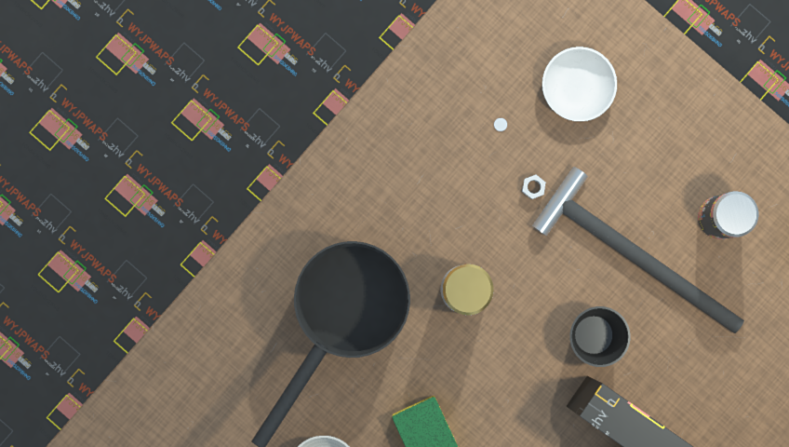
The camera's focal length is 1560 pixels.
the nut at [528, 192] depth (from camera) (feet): 7.8
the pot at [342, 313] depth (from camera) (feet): 7.8
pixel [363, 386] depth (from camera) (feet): 7.8
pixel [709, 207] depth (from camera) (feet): 7.5
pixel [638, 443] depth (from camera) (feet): 7.2
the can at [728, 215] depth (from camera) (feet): 7.4
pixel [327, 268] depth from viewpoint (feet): 7.8
